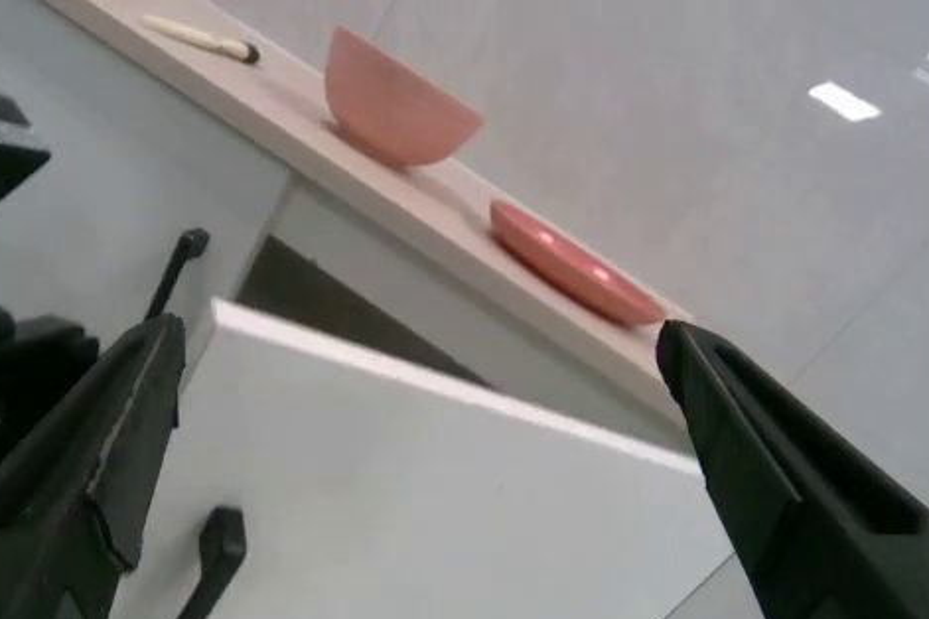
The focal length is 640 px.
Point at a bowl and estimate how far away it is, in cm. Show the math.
Pixel: (401, 99)
Edges: (325, 70), (453, 153)
Size in pixels = sqrt((453 - 325)**2 + (153 - 70)**2) = 153 px
Real size ~ 12.5 cm
Depth = focal length * real size / size in pixels = 640 * 12.5 / 153 = 52.3 cm
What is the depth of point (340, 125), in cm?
52.5
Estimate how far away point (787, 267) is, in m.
0.894
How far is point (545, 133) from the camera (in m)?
0.935
